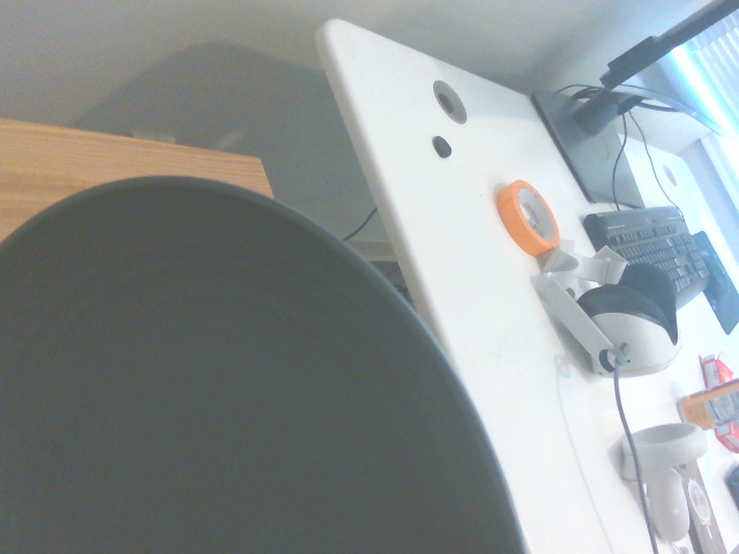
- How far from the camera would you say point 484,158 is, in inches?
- 36.8 inches
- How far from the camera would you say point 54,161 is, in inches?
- 18.9 inches
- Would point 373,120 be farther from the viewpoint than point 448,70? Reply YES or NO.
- NO
